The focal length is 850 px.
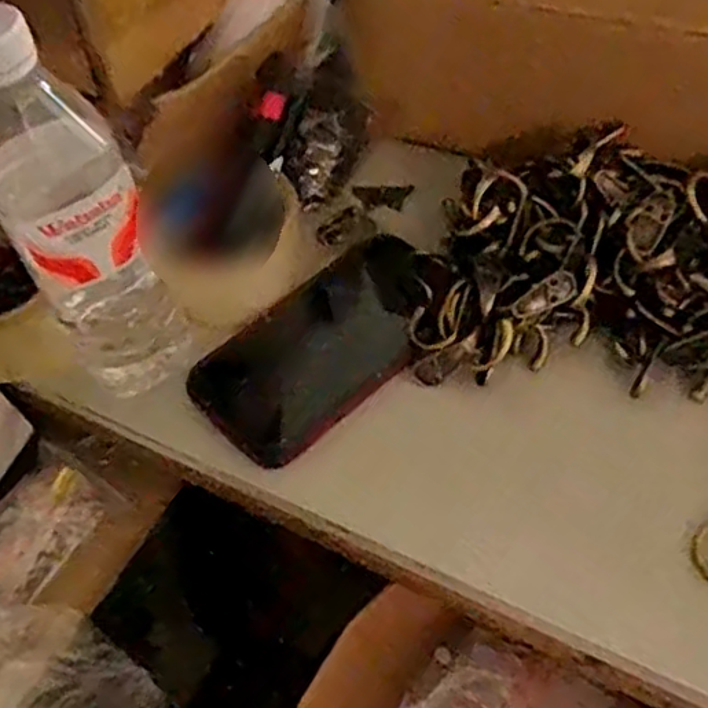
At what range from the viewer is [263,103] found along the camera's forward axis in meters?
0.474

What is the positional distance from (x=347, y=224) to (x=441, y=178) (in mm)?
80

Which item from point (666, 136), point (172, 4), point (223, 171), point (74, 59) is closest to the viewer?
point (74, 59)

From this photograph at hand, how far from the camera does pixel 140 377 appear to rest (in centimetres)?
48.7

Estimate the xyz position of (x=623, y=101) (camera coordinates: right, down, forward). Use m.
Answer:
(0.166, -0.157, 0.533)

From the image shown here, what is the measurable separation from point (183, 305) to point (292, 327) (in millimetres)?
64

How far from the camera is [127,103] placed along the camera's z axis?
427 millimetres

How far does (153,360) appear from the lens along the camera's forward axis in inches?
19.11

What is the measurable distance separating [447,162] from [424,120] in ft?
0.119

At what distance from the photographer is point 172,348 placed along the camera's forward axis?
487 mm

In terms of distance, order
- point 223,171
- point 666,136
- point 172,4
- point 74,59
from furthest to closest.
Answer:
1. point 666,136
2. point 223,171
3. point 172,4
4. point 74,59

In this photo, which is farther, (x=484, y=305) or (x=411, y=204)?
(x=411, y=204)

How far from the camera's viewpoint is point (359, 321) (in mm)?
490

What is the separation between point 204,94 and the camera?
465 mm

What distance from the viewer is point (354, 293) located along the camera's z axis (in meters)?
0.497

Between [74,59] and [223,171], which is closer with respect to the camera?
[74,59]

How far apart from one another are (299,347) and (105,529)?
0.165 m

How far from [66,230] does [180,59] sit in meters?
0.130

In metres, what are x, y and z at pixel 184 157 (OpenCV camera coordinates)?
(-0.094, -0.109, 0.469)

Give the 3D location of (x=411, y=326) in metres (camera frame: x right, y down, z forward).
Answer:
(0.032, -0.016, 0.486)

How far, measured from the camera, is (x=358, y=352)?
1.590 ft

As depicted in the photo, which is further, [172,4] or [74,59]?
[172,4]

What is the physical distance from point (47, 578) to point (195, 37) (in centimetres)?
32.0
